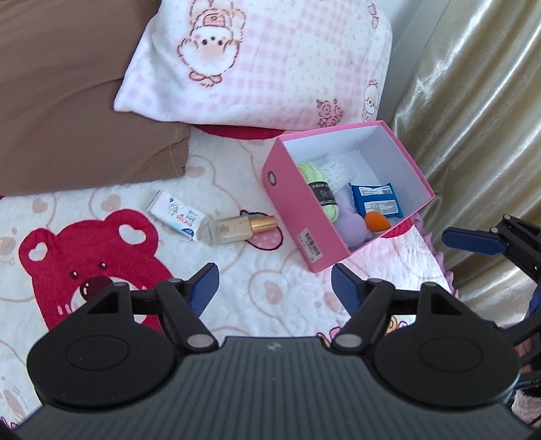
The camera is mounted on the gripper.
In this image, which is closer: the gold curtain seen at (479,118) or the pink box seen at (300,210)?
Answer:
The pink box.
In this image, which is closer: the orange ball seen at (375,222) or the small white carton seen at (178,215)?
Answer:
The small white carton.
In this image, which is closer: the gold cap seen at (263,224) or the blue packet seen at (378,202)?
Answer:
The gold cap.
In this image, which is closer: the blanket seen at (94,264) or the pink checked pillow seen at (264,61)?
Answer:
The blanket.
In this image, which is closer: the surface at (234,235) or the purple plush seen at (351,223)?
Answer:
The surface at (234,235).
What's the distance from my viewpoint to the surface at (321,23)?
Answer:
About 15.8 inches.
